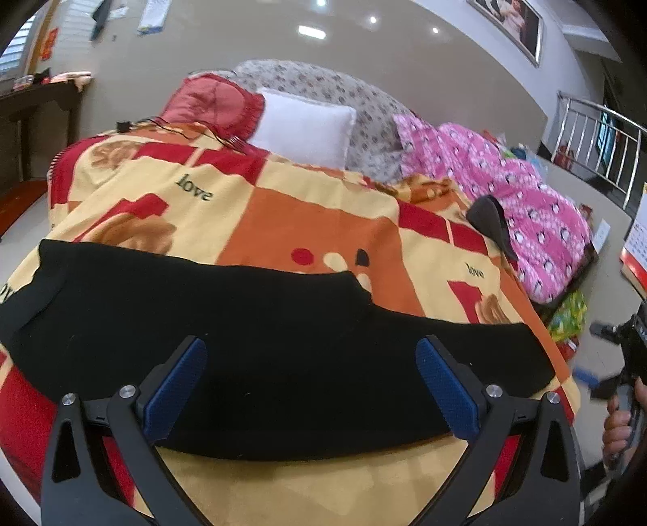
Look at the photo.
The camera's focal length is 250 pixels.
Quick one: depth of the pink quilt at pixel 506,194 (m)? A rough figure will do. Roughly 0.81 meters.
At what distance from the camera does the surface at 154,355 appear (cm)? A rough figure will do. 13 centimeters or so.
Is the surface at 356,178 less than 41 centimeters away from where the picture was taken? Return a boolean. False
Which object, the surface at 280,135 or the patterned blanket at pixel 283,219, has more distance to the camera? The surface at 280,135 sits farther back.
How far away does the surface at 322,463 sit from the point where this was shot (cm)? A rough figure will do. Close to 11 centimeters.
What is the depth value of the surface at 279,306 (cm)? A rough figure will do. Approximately 19 centimeters.
